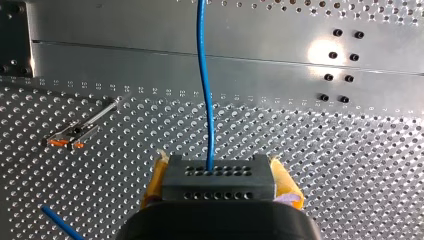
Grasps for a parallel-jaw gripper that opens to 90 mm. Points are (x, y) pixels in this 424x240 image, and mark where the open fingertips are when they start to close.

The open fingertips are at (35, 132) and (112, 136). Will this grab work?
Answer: Yes

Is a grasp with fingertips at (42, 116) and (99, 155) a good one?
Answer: Yes

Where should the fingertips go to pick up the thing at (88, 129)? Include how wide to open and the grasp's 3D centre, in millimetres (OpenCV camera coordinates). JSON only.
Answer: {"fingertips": [[72, 122], [75, 149]], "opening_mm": 30, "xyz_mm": [-145, 8, 315]}

